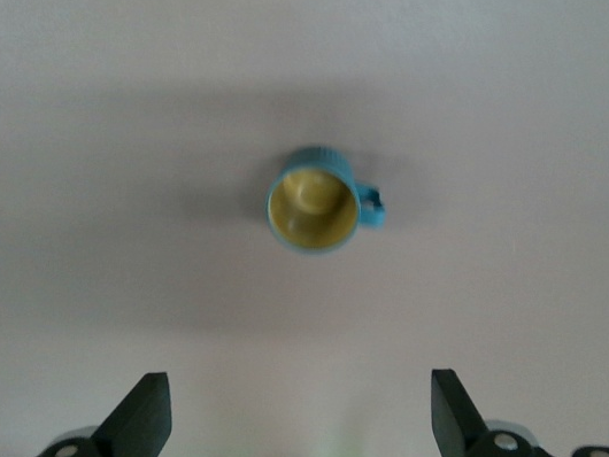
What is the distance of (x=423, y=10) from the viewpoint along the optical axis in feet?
1.321

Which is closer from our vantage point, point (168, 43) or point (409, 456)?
point (168, 43)

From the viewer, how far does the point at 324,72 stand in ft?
1.419

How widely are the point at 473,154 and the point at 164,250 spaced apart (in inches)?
14.11

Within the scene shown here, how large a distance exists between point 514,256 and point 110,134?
0.458 meters

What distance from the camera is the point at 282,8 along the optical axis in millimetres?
414

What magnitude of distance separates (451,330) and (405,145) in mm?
233

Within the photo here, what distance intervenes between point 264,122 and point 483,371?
0.400 m

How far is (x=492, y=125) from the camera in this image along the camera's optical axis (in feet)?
1.428

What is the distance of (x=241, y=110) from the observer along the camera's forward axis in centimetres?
45.4

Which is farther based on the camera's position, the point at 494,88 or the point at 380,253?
the point at 380,253

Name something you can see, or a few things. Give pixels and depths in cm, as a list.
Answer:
- ribbed teal mug (314, 200): 47.5 cm

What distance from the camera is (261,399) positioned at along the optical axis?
592mm

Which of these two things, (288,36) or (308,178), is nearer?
(288,36)

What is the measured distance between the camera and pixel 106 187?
500mm

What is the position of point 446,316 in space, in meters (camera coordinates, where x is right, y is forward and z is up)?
(0.169, 0.521, -0.104)

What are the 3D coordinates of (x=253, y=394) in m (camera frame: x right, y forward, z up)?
(-0.066, 0.590, -0.216)

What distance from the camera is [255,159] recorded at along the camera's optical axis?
472 millimetres
